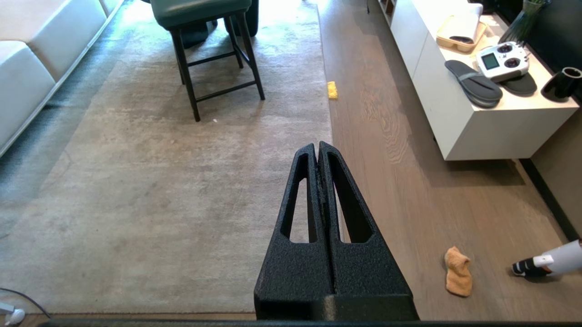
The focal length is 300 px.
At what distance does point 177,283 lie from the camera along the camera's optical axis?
1.122 m

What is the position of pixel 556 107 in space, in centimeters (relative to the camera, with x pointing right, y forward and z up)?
(97.9, 106.3, 23.1)

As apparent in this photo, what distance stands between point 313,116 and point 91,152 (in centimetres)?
120.6

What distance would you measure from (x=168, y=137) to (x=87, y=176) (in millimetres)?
432

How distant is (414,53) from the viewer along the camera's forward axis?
1.629 meters

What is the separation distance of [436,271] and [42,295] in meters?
1.509

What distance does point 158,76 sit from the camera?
191.8 cm

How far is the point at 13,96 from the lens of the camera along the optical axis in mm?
1419

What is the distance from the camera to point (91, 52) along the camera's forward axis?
212.4cm

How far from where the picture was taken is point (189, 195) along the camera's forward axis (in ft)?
4.449

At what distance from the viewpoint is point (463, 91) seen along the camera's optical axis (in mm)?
1131

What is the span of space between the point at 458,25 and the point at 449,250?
99.1 centimetres

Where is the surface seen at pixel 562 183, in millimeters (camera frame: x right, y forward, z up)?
(1121, 1193, -56)

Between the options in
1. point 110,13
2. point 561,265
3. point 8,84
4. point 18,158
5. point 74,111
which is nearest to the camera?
point 561,265

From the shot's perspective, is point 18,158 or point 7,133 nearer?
point 7,133

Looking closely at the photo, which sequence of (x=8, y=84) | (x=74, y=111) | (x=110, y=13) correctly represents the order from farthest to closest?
1. (x=110, y=13)
2. (x=74, y=111)
3. (x=8, y=84)

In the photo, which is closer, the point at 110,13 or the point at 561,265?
the point at 561,265

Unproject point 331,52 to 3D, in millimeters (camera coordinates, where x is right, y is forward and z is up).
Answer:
(280, 2033, 821)

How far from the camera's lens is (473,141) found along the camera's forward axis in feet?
3.948

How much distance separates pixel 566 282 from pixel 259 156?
134.7cm

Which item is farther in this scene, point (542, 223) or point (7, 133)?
point (7, 133)

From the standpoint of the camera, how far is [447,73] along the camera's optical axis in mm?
1247

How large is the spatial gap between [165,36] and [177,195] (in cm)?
147.4
